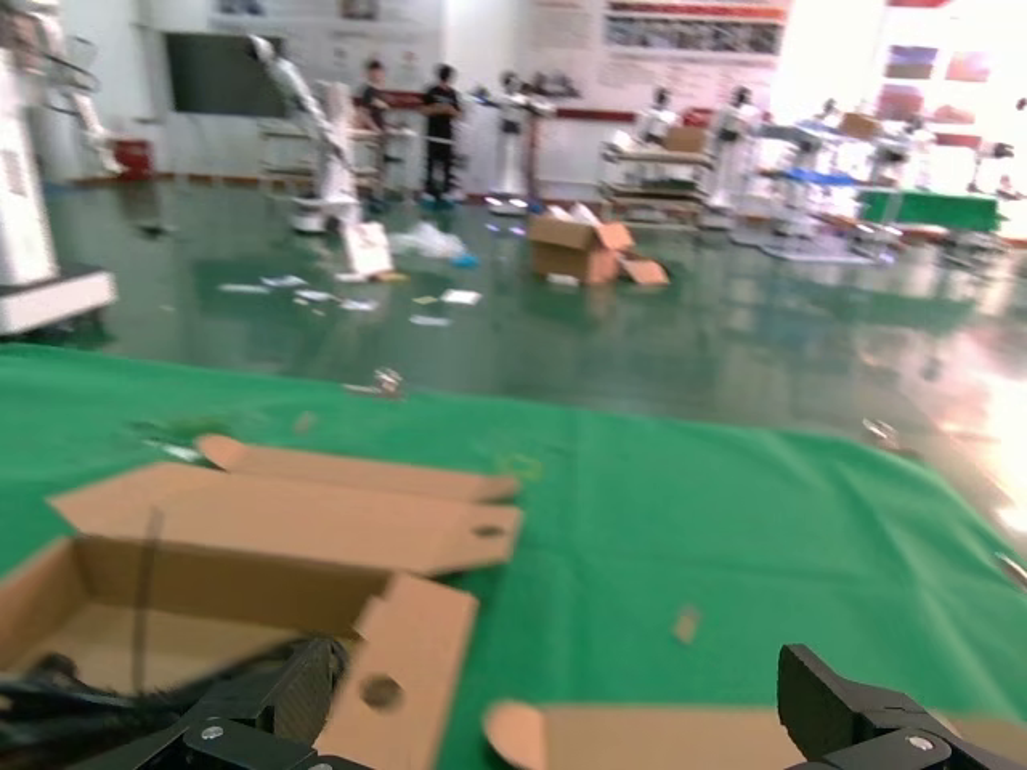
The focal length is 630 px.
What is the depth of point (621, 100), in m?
5.811
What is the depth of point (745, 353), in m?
3.274
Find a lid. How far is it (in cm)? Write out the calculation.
Pixel: (233, 456)
Edges: (200, 450), (516, 494)
Size in the image = sqrt((516 - 200)**2 + (494 - 450)**2) = 319 px
Physical size ~ 29.8 cm
Distance from the camera = focal length * physical size / size in the image = 630 * 29.8 / 319 = 58.9 cm
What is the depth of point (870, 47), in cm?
523.9
